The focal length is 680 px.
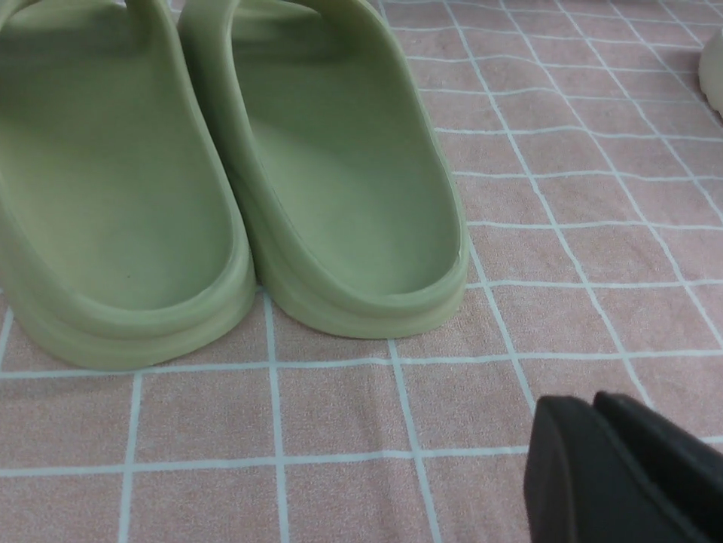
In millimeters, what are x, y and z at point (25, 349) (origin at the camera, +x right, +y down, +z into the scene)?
(-122, 28, 242)

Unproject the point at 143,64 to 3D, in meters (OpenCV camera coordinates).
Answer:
(-0.102, -0.097, 0.314)

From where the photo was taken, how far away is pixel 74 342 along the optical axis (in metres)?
0.23

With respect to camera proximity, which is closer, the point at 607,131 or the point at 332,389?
the point at 332,389

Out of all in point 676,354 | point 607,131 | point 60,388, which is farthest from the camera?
point 607,131

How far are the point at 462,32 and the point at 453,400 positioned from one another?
31.4 cm

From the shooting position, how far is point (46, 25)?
34.1 cm

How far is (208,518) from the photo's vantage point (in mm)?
210

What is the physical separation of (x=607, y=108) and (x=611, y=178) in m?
0.08

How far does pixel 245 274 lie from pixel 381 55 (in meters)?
0.14

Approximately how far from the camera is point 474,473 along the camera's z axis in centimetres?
23.8

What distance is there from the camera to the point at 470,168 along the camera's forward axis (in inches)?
14.51

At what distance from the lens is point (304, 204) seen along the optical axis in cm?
29.1

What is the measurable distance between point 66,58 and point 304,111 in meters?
0.12

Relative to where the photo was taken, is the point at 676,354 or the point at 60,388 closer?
the point at 60,388

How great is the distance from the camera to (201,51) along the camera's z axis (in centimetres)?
29.8

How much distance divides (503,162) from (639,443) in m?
0.29

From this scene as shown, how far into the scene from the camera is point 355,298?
0.25m

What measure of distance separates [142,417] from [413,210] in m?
0.14

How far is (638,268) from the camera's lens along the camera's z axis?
1.090 ft

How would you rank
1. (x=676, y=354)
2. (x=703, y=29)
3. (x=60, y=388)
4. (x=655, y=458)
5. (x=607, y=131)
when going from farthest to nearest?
(x=703, y=29) > (x=607, y=131) > (x=676, y=354) > (x=60, y=388) > (x=655, y=458)

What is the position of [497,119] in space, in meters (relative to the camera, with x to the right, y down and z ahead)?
(0.080, -0.090, 0.408)
